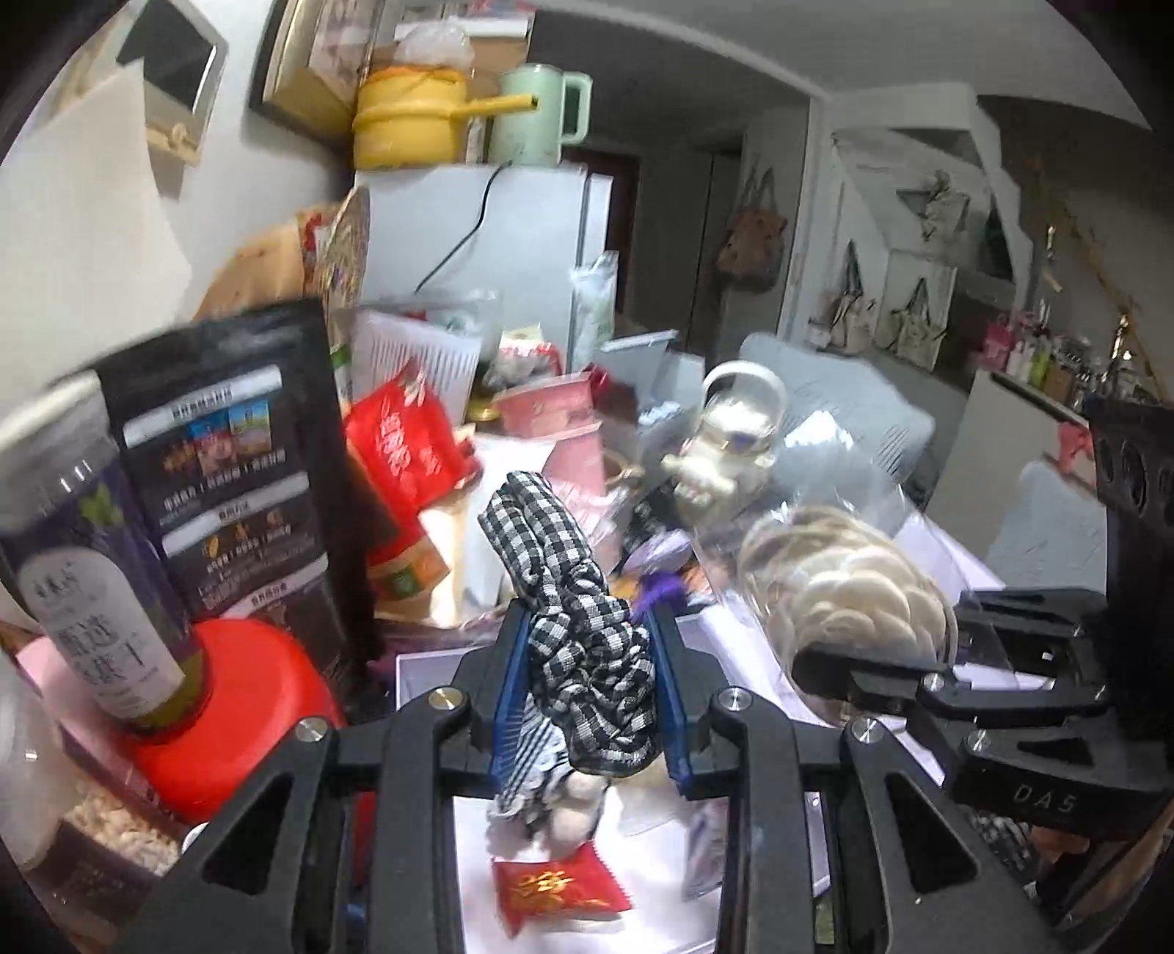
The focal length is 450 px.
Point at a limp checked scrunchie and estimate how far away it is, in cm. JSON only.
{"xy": [593, 677], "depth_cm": 9.9}
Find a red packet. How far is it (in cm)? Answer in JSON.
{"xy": [585, 879], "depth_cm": 17.2}
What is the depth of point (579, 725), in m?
0.09
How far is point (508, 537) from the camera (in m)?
0.13
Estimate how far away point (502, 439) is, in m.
0.37
